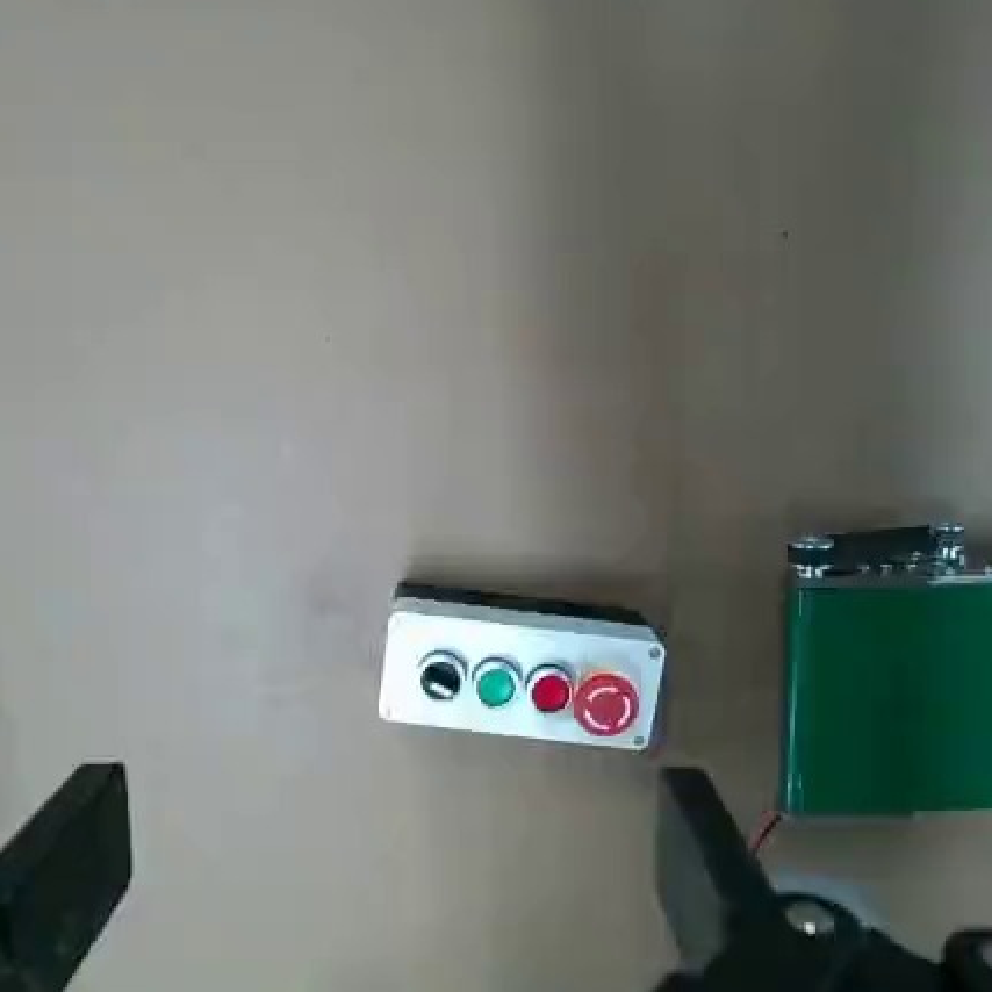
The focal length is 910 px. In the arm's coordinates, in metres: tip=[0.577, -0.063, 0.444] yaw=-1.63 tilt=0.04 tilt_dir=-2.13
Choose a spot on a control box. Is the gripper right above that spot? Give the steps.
Control box: pixel (493, 663)
Spot straight below the gripper: (425, 469)
Gap right in the image ≈ 0.041 m
Gap up in the image ≈ -0.110 m
Image right, in the arm's axes = (cos(yaw), sin(yaw)) = (cos(-1.63), sin(-1.63)) = (-0.059, -0.998)
Image up, in the arm's axes = (-sin(yaw), cos(yaw)) = (0.998, -0.059)
Move = gap right · image right + gap up · image up = 0.041 · (-0.059, -0.998) + (-0.110) · (0.998, -0.059) = (-0.112, -0.034) m
Goal = tip + move = (0.577, -0.063) + (-0.112, -0.034) = (0.465, -0.097) m
Distance to move = √((-0.112)² + (-0.034)²) = 0.117 m
Lined up (within 0.02 m)? 0.117 ≥ 0.02, so no
